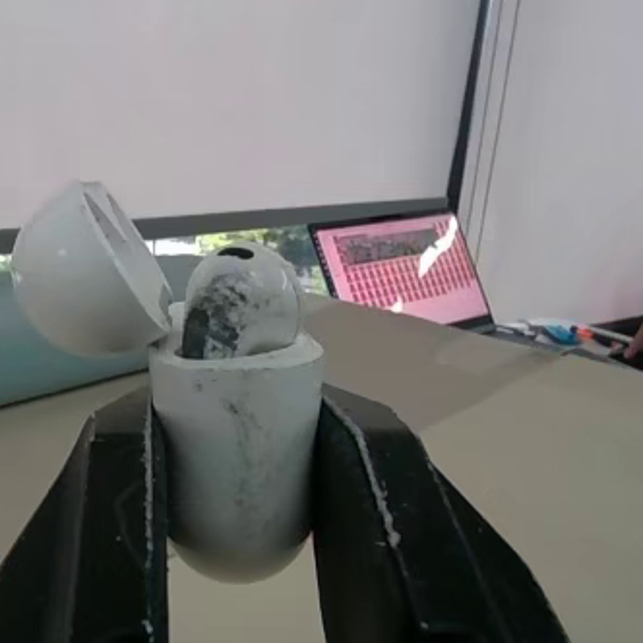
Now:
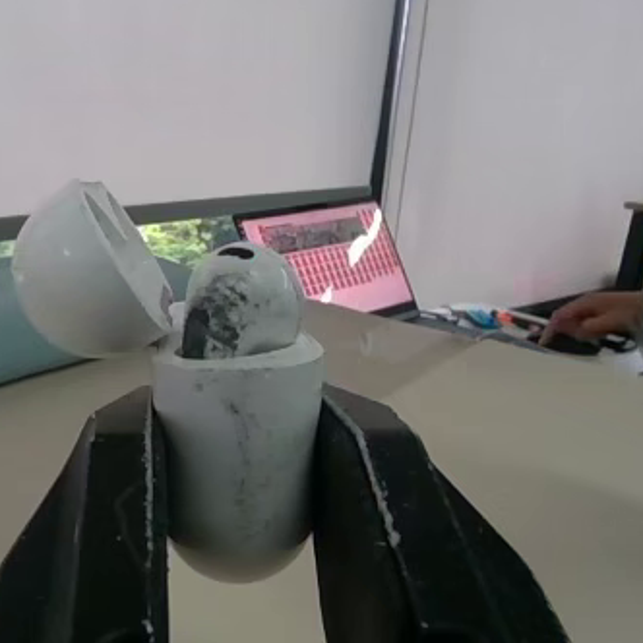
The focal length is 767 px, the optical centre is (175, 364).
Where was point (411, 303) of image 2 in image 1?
[487, 316]
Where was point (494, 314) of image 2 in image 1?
[574, 330]
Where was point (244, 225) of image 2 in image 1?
[319, 235]
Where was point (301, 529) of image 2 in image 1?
on the gripper
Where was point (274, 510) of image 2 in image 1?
on the gripper
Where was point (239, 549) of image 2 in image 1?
on the gripper
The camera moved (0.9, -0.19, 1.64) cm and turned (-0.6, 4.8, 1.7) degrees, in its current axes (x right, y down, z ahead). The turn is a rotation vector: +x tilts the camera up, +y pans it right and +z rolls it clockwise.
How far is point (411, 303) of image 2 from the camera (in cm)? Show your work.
Same point in image 1: (487, 316)
Lens distortion: small
With the camera's turn undone = (487, 316) rotated by (0.6, -4.8, -1.7) degrees = (413, 301)
Shift in x = 413 - 411 = 2 px, too small to triangulate
Estimated depth ≈ 120.7 cm
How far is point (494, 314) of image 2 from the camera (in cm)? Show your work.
Same point in image 1: (574, 330)
Lens distortion: small
With the camera's turn undone = (574, 330) rotated by (0.6, -4.8, -1.7) degrees = (495, 313)
Shift in x = 495 - 494 = 1 px, too small to triangulate
Estimated depth ≈ 123.7 cm
